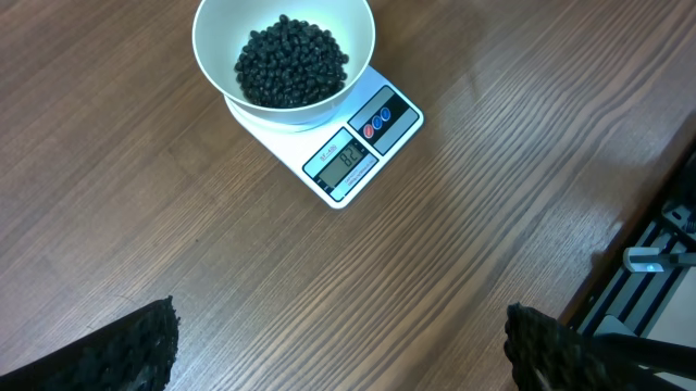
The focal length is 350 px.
Compute the depth of the white bowl at pixel 285,49 in camera coordinates. In cm, please. Answer: 37.1 cm
From this vantage point, how far off is the spot at 361,263? In cm, please. Answer: 37.6 cm
Q: distance between the white bowl at pixel 285,49 and the black rail at pixel 621,289? In cm, please. Answer: 44.7 cm
Depth estimate for the white scale at pixel 359,147, please. In cm, please. Answer: 38.6 cm
How far does the camera sit from the spot at 670,290? In cm, please. Answer: 38.5 cm
is the black rail at pixel 621,289 further away than 70 cm from cam
True or false? Answer: false
